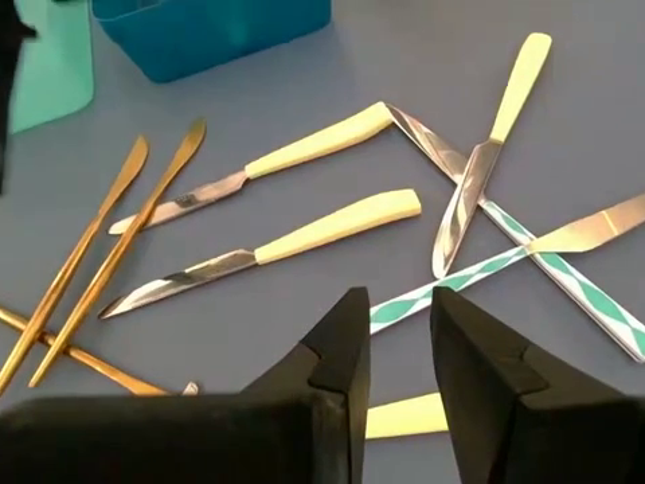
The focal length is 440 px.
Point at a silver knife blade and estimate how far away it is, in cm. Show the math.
Pixel: (237, 261)
Endpoints: (103, 309), (253, 254)
Size in the image = sqrt((253 - 103)^2 + (309 - 254)^2) = 160 px
Real size ≈ 10.3 cm
Distance = focal length * real size / size in the image = 440 * 10.3 / 160 = 28.3 cm
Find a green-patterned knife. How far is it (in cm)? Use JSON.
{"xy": [604, 226], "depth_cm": 25.7}
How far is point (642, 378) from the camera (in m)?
0.223
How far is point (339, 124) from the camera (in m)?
0.315
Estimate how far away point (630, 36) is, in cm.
33.1
